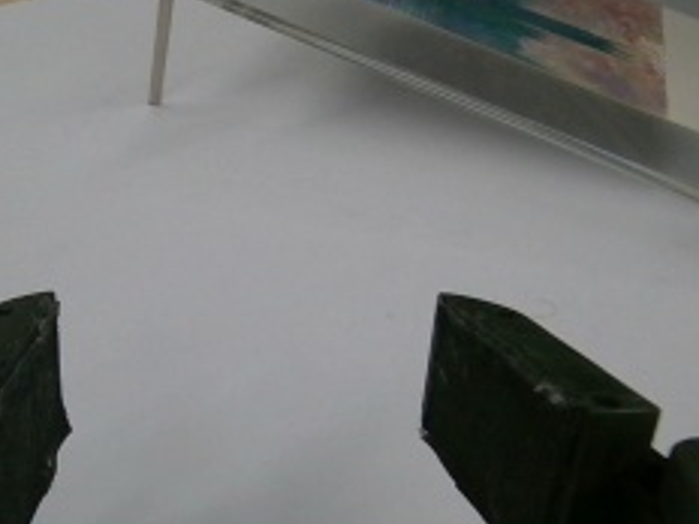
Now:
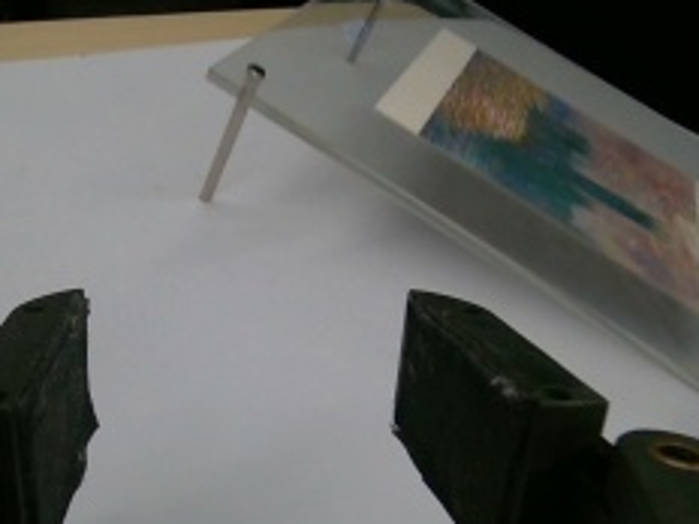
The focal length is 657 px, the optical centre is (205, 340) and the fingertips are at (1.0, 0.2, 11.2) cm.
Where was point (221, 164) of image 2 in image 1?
[162, 65]
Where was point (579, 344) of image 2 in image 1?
[549, 175]
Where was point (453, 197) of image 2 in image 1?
[399, 48]
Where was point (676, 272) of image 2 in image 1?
[638, 86]
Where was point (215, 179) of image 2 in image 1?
[159, 81]
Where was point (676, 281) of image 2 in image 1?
[638, 94]
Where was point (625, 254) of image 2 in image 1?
[580, 75]
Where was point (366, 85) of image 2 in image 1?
out of view
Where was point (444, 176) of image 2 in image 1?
[385, 30]
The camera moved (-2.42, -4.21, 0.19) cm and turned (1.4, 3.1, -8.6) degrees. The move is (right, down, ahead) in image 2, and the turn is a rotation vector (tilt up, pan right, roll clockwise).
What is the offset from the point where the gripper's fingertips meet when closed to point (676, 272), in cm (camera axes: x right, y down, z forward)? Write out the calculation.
Same point in image 1: (638, 86)
Lens distortion: small
Corrected for the turn = (638, 86) rotated by (-1.4, -3.1, 8.6) degrees = (616, 174)
Shift in y = 174 - 272 = -98 px
Pixels from centre = 174 - 340 = -166 px
Depth = (focal length * move down - pixels from centre * move ahead) / shift = (657 * (-4.21) - (-166) * 0.19) / (-98) = (-2765.97 - (-31.54)) / (-98) = -2734.43 / (-98) = 27.9 cm
Right of the camera ≈ 20.2 cm
Down from the camera ≈ -3.0 cm
From the fingertips = (right, down, depth) - fingertips = (20.2, -3.0, 27.9) - (1.0, 0.2, 11.2) = (19.2, -3.2, 16.7) cm
Between the fingers? no
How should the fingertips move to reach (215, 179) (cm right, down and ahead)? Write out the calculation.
Same point in image 1: (159, 81)
Lens distortion: small
Corrected for the turn = (159, 81) rotated by (-1.4, -3.1, 8.6) degrees = (162, 92)
Shift in y = 92 - 179 = -87 px
Pixels from centre = 92 - 340 = -248 px
Depth = (focal length * move down - pixels from centre * move ahead) / shift = (657 * (-4.21) - (-248) * 0.19) / (-87) = (-2765.97 - (-47.12)) / (-87) = -2718.85 / (-87) = 31.3 cm
Right of the camera = (x - centre x) * depth / focal length = (215 - 205) * 31.3 / 657 = 0.5 cm
Down from the camera = (y - centre y) * depth / focal length = (179 - 340) * 31.3 / 657 = -7.7 cm
From the fingertips = (right, down, depth) - fingertips = (0.5, -7.7, 31.3) - (1.0, 0.2, 11.2) = (-0.5, -7.9, 20.1) cm
Between the fingers? no
